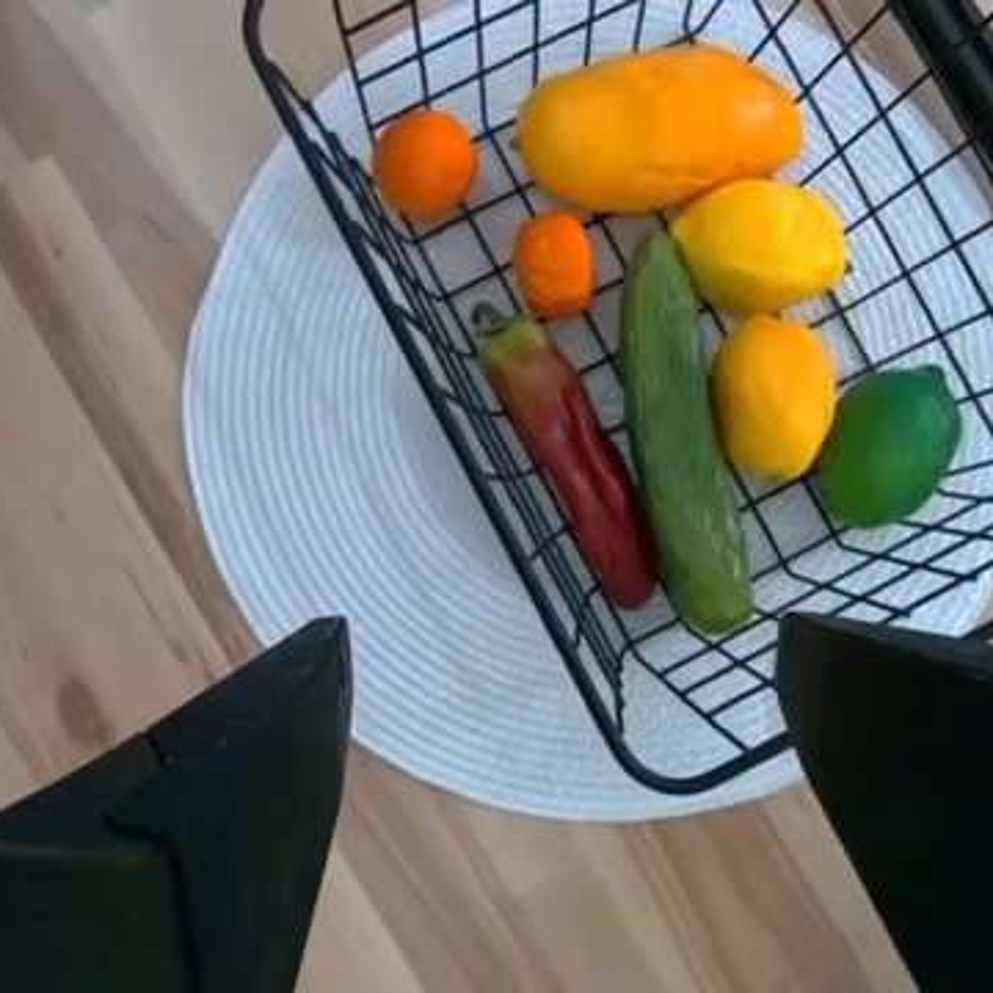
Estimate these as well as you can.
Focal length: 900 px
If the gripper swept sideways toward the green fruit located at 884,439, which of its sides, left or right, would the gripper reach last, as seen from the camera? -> Right.
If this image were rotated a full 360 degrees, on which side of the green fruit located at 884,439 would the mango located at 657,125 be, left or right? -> Left.
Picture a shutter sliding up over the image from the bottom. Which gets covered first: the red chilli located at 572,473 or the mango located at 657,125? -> The red chilli.
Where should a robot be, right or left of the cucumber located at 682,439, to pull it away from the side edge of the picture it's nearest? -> Left.
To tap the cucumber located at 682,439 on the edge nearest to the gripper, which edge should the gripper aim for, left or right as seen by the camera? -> Left.
